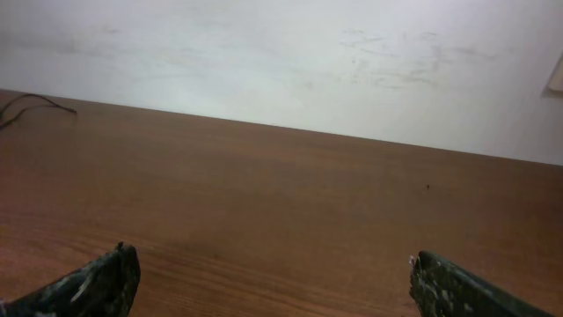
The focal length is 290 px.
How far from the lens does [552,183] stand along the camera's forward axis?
19.14 inches

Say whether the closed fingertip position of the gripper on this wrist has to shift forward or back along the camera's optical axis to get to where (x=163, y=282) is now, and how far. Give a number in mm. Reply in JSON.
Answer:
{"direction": "forward", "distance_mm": 186}

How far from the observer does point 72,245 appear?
0.314 metres

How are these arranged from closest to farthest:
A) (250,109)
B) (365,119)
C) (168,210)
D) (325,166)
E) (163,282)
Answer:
(163,282)
(168,210)
(325,166)
(365,119)
(250,109)

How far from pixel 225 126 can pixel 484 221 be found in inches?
19.22

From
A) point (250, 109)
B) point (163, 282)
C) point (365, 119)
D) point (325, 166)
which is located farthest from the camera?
point (250, 109)

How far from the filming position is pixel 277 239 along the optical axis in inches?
13.37

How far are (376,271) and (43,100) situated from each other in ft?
2.764

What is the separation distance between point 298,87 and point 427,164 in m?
0.290

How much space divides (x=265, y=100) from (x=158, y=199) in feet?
1.062

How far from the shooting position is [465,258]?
0.328 m

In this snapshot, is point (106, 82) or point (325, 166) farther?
point (106, 82)

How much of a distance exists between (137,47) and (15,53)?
35.5 cm

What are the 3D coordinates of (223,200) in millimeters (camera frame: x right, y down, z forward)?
(-78, 59, 398)

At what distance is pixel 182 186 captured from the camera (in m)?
0.423

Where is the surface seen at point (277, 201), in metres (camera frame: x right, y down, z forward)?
(-0.002, 0.061, 0.403)

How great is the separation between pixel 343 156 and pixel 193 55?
0.380 meters

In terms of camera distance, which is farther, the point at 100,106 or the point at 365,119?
the point at 100,106

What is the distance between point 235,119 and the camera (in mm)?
661

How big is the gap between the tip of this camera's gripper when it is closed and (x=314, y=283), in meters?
0.219

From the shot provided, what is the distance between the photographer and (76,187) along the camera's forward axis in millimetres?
407

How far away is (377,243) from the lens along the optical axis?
0.341 meters

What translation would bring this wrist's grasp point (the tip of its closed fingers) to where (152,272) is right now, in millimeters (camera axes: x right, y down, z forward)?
(-129, 82, 195)

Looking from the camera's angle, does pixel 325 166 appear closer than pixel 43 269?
No

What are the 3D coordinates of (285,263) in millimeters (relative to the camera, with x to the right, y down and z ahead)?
(7, 115, 309)

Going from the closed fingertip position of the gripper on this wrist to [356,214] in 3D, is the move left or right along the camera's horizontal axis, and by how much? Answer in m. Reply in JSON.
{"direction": "right", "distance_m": 0.105}

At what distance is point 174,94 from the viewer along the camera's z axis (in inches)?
26.23
